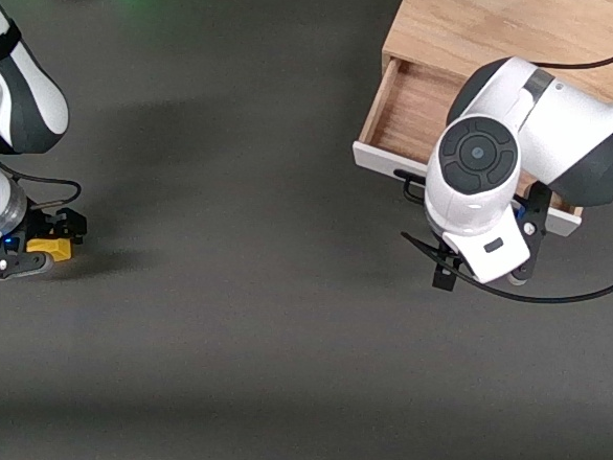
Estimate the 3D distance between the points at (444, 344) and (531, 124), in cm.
48.7
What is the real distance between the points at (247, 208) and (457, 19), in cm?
44.2
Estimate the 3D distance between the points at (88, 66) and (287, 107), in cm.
36.8
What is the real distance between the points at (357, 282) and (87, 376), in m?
0.428
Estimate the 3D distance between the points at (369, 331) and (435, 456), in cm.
19.7
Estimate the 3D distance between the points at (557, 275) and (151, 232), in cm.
64.3
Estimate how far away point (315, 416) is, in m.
0.993
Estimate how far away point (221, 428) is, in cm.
99.3
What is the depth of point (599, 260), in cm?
105.2
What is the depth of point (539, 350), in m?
1.010
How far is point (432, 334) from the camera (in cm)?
102.9
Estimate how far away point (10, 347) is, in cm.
103.7
